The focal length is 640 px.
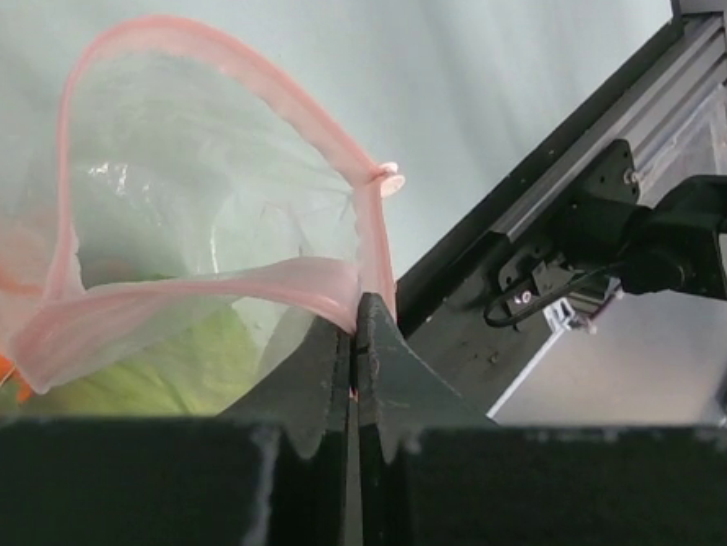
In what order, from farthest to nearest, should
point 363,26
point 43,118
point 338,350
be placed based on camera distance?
point 363,26, point 43,118, point 338,350

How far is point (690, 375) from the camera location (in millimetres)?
766

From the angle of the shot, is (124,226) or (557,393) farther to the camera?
(557,393)

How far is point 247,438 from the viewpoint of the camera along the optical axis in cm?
3.5

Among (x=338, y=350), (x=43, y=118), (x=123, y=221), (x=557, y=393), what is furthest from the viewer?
(x=557, y=393)

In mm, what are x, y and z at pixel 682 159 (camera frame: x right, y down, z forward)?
(329, -117, 651)

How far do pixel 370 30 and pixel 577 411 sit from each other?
1.380 ft

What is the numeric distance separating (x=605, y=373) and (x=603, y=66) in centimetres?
29.8

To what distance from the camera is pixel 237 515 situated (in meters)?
0.033

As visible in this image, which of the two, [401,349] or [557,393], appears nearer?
[401,349]

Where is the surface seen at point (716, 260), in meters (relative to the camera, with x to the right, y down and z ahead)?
(0.238, -0.008, 0.429)

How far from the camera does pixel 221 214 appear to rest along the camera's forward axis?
0.363 m

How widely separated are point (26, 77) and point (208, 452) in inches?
11.94

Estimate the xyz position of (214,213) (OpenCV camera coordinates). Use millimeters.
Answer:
(-84, -34, 359)

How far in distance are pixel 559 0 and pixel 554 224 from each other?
0.179 metres

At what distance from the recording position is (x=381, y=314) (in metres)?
0.130

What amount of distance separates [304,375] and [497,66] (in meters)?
0.418

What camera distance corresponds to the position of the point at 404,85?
0.415 metres

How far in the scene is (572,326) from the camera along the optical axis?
23.08 inches

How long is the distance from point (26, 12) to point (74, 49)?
0.080 ft

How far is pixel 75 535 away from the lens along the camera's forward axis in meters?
0.032

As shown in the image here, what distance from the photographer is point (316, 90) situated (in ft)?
1.231

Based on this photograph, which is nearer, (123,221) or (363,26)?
(123,221)
